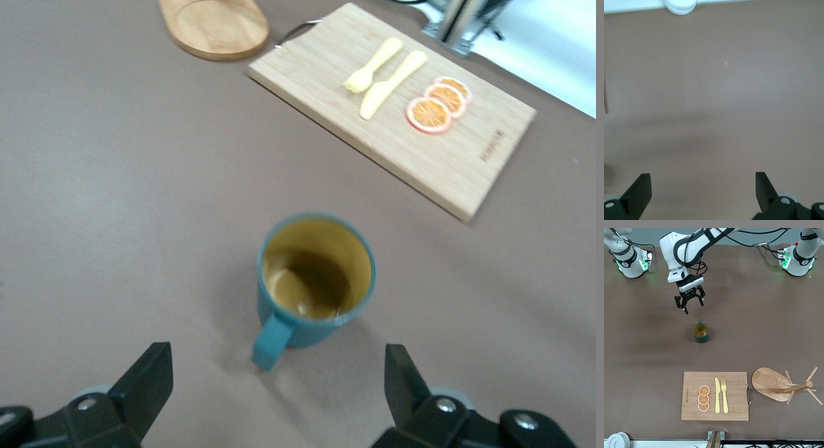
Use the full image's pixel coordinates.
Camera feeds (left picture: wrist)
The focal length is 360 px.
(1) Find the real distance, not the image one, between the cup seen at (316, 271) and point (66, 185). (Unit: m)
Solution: Straight-line distance, the cup seen at (316, 271) to point (66, 185): 0.261 meters.
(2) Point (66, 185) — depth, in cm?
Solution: The camera is separated from point (66, 185) by 35.4 centimeters.
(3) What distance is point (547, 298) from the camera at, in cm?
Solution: Relative to the camera, point (547, 298) sits at a depth of 37.2 centimeters.
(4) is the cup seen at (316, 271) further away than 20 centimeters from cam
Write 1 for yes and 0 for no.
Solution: 1
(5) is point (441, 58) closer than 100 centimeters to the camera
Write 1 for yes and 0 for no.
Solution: 1
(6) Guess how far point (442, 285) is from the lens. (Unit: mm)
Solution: In this image, the depth of point (442, 285) is roughly 361 millimeters.
